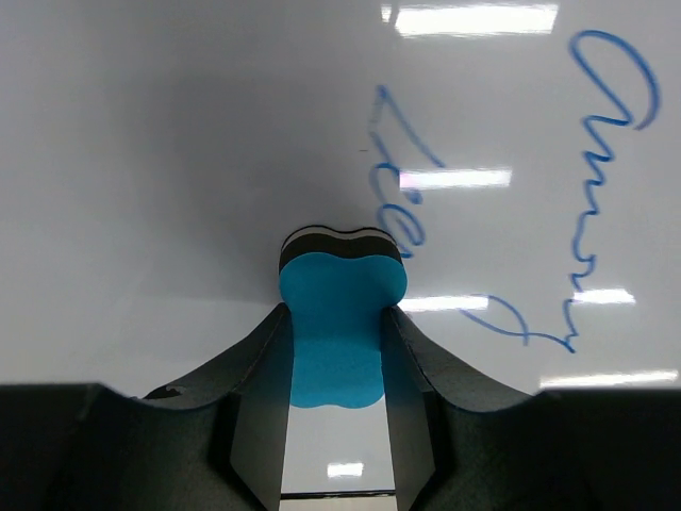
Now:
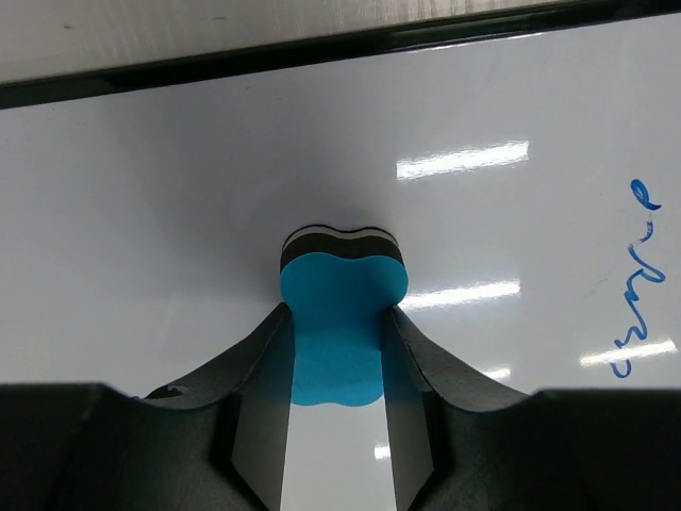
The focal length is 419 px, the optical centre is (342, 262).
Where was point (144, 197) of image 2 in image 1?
out of view
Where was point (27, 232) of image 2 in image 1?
out of view
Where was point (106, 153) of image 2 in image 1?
out of view
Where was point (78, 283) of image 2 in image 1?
[72, 41]
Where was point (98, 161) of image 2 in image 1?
out of view
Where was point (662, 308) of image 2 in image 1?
out of view
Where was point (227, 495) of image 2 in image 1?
on the gripper
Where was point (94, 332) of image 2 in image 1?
[80, 133]
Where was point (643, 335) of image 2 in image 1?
out of view
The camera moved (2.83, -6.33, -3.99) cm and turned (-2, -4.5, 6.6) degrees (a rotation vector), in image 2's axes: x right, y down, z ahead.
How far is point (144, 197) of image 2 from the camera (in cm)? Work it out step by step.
In image 1: out of view, so can't triangulate
Estimated depth ≈ 13.6 cm
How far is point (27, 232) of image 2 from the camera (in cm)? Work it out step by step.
In image 1: out of view, so can't triangulate
Estimated depth ≈ 14.2 cm
